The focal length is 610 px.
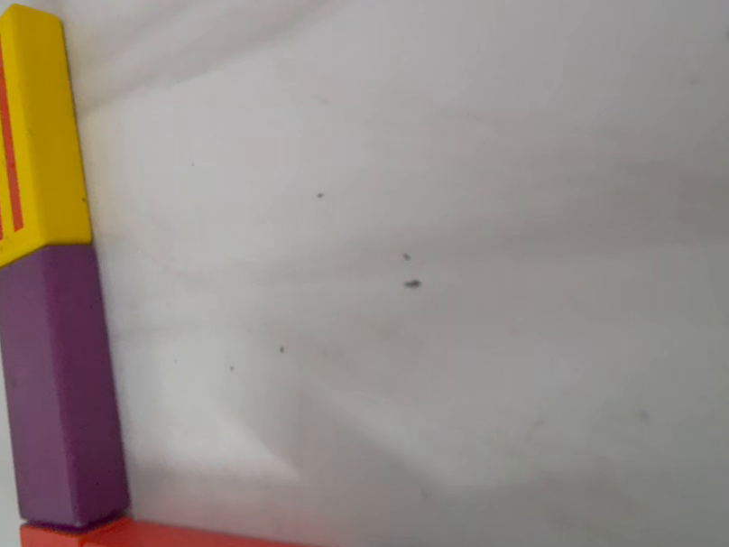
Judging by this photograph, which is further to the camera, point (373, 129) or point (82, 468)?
point (82, 468)

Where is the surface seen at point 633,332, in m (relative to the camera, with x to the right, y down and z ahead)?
(0.031, 0.006, 0.080)

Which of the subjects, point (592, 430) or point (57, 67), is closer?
point (592, 430)

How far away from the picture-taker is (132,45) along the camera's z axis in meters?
0.128

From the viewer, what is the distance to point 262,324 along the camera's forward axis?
11.1 cm

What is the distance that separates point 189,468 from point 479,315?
0.233 ft

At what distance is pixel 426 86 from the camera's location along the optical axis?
0.092m

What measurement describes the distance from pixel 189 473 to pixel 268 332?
0.037 metres

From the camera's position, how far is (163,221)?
12.4 centimetres

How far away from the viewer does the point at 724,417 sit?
0.076 m

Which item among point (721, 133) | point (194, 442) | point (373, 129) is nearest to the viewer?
point (721, 133)

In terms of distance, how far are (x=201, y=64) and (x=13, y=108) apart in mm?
52

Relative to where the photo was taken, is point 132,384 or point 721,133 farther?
point 132,384

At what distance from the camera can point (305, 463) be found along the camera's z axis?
0.354 feet

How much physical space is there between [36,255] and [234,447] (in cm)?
6.2

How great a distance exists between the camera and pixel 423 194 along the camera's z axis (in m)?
0.094

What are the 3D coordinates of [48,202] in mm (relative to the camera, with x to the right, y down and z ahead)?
(-74, -15, 129)

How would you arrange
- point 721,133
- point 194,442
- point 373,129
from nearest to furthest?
1. point 721,133
2. point 373,129
3. point 194,442

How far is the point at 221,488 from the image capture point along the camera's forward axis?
119mm

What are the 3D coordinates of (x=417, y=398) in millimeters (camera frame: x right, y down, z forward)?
(7, 18, 96)

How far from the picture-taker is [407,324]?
0.315ft

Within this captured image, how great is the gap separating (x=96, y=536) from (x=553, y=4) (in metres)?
0.125

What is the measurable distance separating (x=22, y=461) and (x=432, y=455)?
0.101 meters
